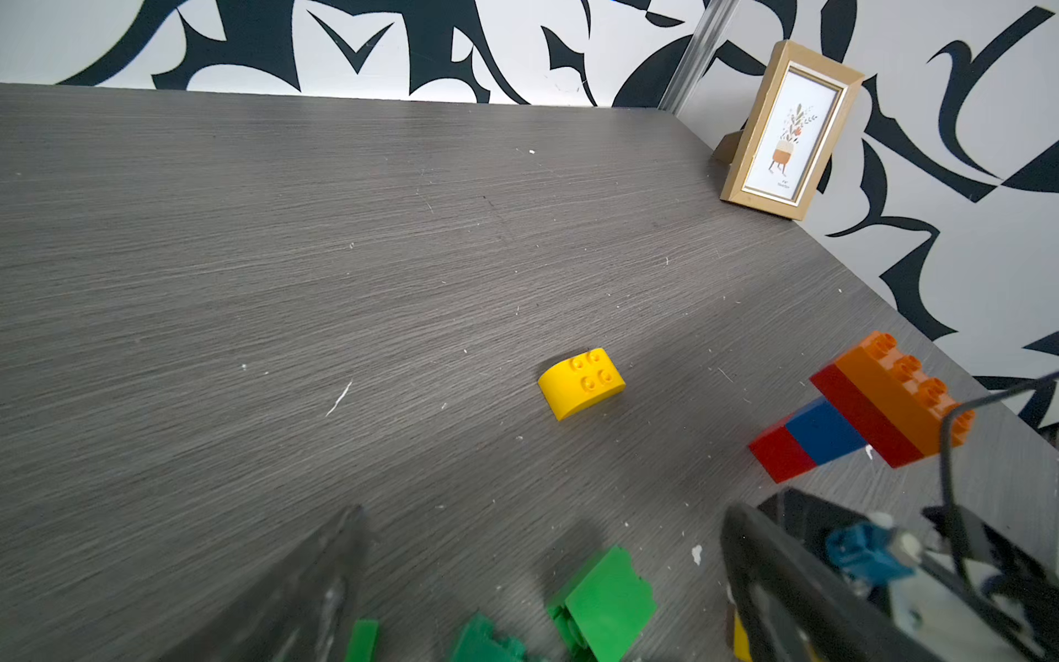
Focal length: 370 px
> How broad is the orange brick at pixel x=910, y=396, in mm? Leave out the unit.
32
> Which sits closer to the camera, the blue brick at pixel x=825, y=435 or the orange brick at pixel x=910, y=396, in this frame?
orange brick
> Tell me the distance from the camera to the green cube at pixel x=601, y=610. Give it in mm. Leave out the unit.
174
